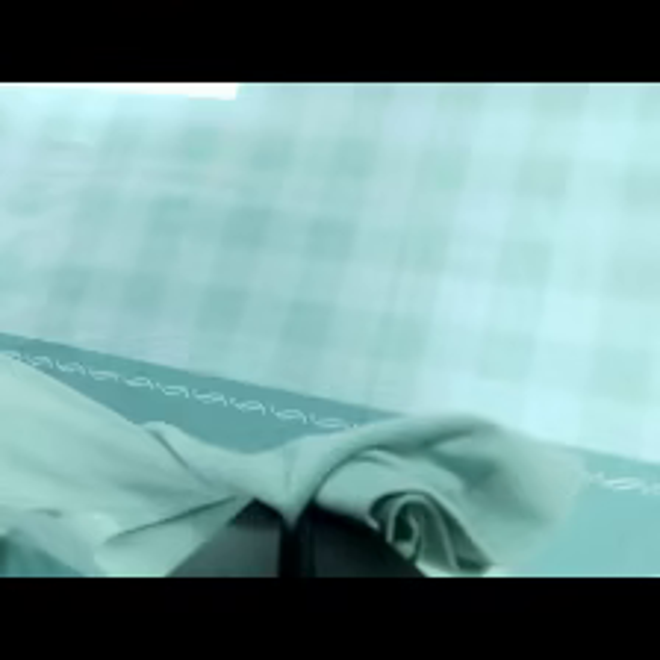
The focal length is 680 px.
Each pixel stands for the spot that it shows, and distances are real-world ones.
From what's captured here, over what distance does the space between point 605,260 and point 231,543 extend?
477 millimetres

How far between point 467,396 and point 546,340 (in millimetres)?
75

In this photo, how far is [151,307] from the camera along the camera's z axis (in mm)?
616

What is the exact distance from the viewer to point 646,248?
0.52 meters

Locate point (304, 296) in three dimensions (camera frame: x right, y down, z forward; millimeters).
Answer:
(16, -61, 581)

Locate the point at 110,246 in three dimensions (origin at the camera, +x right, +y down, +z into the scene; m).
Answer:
(-0.169, -0.116, 0.648)

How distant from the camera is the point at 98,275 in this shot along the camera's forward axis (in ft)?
2.11

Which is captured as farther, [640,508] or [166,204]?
[166,204]

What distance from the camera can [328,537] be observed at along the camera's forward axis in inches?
5.92

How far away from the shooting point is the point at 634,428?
0.48 meters

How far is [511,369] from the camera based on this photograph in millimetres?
518

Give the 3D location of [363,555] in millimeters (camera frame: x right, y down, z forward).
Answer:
(16, 39, 140)

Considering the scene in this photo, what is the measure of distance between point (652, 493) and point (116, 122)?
1.921 ft

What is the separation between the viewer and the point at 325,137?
0.62 metres

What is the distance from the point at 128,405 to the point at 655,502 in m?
0.42

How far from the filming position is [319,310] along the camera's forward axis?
0.57 metres

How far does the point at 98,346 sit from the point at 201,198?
168 mm

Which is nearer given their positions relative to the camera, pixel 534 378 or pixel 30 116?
pixel 534 378

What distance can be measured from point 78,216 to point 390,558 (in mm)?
605

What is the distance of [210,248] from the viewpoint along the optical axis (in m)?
0.62
